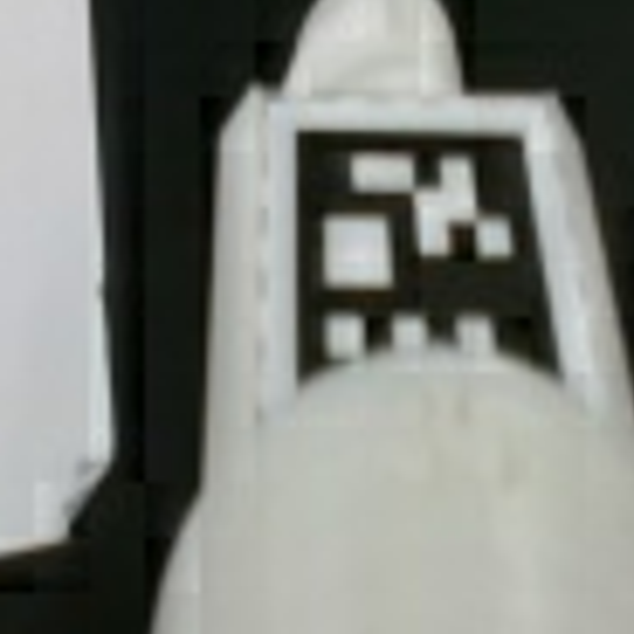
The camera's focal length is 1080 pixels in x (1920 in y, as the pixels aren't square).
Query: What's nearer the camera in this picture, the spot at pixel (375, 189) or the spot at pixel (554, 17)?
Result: The spot at pixel (375, 189)
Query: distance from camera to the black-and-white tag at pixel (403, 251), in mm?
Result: Around 82 mm
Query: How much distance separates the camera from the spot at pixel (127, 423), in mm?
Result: Around 121 mm
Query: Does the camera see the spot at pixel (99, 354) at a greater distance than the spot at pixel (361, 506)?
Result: Yes
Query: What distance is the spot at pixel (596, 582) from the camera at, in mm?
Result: Around 65 mm
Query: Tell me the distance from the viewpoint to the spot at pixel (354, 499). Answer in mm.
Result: Around 66 mm
